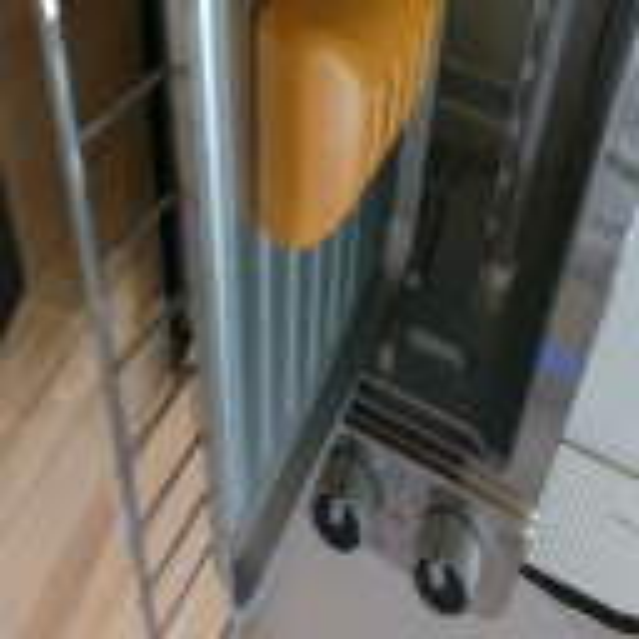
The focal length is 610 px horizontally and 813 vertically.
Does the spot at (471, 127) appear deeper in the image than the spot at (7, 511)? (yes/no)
yes
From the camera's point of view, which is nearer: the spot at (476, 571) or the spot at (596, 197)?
spot at (596, 197)
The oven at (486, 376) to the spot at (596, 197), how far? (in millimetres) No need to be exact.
118
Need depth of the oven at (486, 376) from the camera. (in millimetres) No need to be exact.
338
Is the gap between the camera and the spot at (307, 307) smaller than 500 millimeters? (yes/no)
yes
